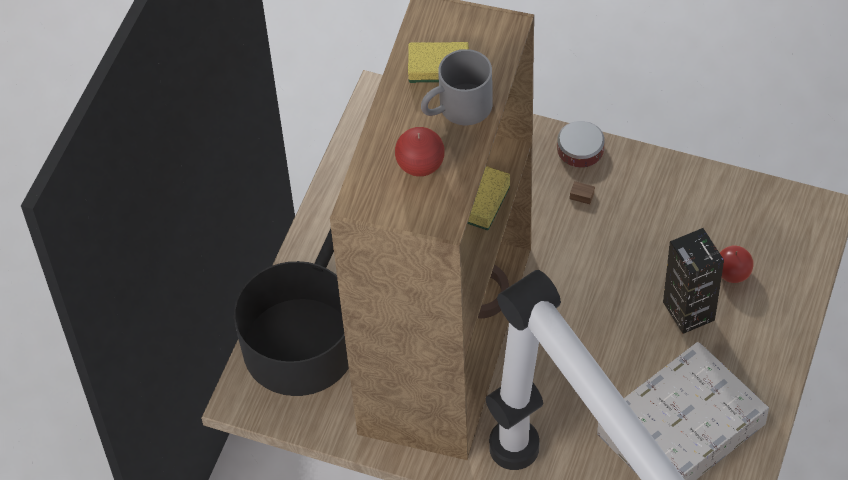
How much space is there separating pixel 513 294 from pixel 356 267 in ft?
0.771

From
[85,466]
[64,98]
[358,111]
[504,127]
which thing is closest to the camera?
[504,127]

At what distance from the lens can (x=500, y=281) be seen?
142.57 inches

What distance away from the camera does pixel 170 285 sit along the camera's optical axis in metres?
3.802

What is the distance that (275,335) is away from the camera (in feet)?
11.822

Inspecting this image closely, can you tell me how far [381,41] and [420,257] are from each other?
2075 millimetres

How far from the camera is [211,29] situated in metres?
3.652

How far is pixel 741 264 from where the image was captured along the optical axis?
3.590m

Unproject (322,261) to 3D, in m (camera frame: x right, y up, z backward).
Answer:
(-0.172, -0.036, -3.551)

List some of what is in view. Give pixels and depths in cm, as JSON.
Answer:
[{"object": "mug", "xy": [462, 88], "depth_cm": 308.0}, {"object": "can", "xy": [580, 144], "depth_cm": 376.8}]

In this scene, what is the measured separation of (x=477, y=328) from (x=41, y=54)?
183.4 centimetres

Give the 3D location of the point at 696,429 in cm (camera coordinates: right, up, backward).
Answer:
(44.3, -30.8, -341.2)

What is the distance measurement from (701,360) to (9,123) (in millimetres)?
2064

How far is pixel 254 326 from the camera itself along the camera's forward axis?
3.615 m

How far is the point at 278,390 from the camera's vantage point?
11.596 ft

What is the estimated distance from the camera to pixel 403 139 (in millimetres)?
2963

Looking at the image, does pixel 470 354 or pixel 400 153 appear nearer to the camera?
pixel 400 153

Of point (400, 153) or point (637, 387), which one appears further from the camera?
point (637, 387)
